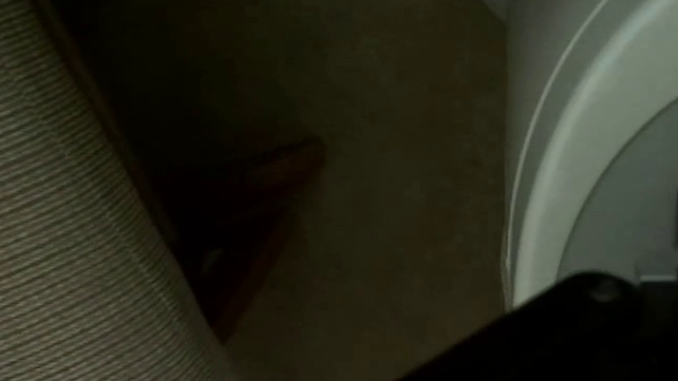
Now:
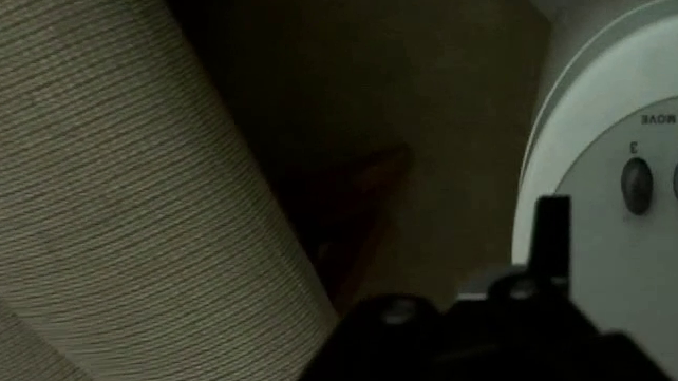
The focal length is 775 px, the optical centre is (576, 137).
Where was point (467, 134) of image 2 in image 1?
[387, 129]
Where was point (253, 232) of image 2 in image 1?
[102, 232]
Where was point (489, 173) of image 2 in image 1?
[411, 174]
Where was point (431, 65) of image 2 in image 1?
[348, 50]
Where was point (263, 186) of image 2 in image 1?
[120, 174]
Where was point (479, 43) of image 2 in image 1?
[405, 27]
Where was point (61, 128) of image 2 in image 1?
out of view
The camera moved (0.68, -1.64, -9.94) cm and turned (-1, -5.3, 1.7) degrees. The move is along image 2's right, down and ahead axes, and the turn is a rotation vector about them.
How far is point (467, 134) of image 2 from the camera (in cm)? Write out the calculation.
In image 1: (387, 129)
Lens distortion: small
Without the rotation = (387, 129) rotated by (1, 5.3, -1.7) degrees = (461, 120)
Parallax in y = 120 - 134 = -14 px
Pixels from centre = 120 - 137 = -17 px
Depth = (focal length · move down - pixels from centre · move ahead) / parallax = (775 · (-1.64) - (-17) · (-9.94)) / (-14) = (-1271 - 168.98) / (-14) = -1439.98 / (-14) = 102.9 cm
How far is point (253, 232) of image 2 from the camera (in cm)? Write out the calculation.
In image 1: (102, 232)
Lens distortion: small
Without the rotation = (102, 232) rotated by (1, 5.3, -1.7) degrees = (199, 226)
Parallax in x = 199 - 253 = -54 px
Pixels from centre = 199 - 576 = -377 px
Depth = (focal length · move right - pixels from centre · move ahead) / parallax = (775 · 0.68 - (-377) · (-9.94)) / (-54) = (527 - 3747.38) / (-54) = -3220.38 / (-54) = 59.6 cm
